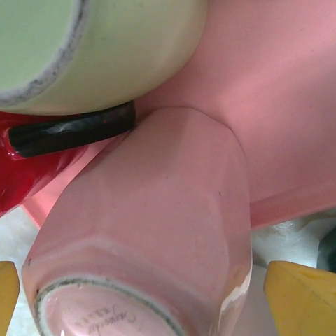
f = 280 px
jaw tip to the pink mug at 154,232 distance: 3 centimetres
